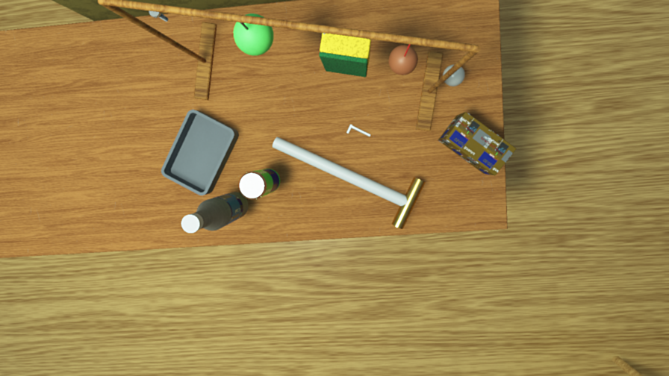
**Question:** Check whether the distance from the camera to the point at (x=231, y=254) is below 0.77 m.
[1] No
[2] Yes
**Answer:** [1] No

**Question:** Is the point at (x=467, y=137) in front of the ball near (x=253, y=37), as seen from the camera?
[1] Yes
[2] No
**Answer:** [2] No

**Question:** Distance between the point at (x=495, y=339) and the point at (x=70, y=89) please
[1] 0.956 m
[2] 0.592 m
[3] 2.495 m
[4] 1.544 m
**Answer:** [4] 1.544 m

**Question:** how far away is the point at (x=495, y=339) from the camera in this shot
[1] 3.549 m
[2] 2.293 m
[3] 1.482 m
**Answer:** [3] 1.482 m

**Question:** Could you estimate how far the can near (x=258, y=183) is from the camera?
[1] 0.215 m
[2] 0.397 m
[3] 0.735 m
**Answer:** [3] 0.735 m

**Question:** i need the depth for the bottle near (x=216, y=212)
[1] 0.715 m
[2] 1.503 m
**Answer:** [1] 0.715 m

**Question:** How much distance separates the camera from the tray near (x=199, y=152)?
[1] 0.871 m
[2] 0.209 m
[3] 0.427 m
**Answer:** [1] 0.871 m

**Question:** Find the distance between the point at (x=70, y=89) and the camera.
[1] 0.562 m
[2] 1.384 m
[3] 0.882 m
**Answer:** [3] 0.882 m

